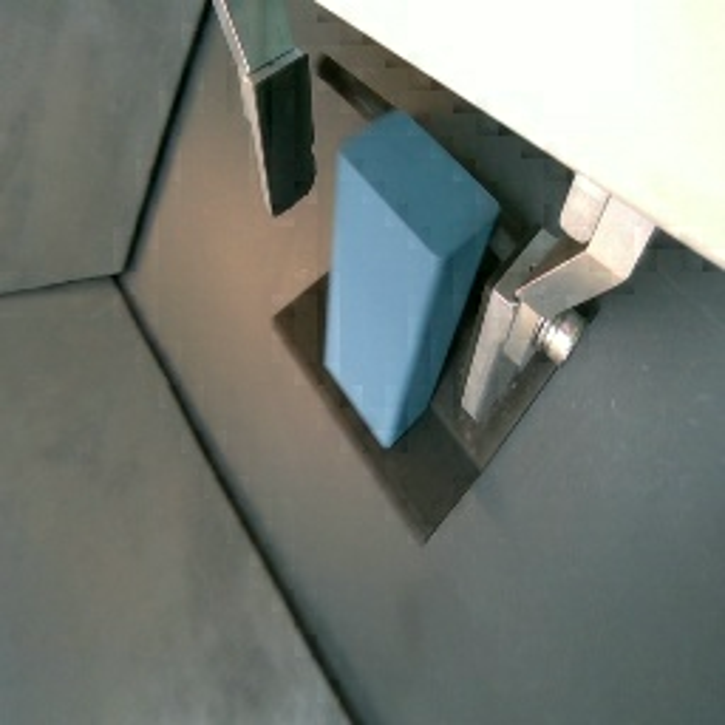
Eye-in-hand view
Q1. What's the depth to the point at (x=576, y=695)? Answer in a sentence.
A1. Judging by eye, the point at (x=576, y=695) is 21cm from the camera.

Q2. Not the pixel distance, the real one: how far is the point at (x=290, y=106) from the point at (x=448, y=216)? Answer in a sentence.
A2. From the point at (x=290, y=106) to the point at (x=448, y=216) it is 6cm.

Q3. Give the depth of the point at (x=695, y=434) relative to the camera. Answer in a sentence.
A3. The range from the camera to the point at (x=695, y=434) is 18cm.

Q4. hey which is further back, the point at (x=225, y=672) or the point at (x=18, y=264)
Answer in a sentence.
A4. Of the point at (x=225, y=672) and the point at (x=18, y=264), the one farther from the camera is the point at (x=18, y=264).

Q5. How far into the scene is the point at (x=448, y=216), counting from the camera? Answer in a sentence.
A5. The z-distance from the camera to the point at (x=448, y=216) is 14cm.

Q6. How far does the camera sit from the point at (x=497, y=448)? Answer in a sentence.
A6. Seen from the camera, the point at (x=497, y=448) lies at a depth of 21cm.

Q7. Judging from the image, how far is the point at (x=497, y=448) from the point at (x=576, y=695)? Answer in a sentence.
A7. Measured in 3D, the distance from the point at (x=497, y=448) to the point at (x=576, y=695) is 9cm.

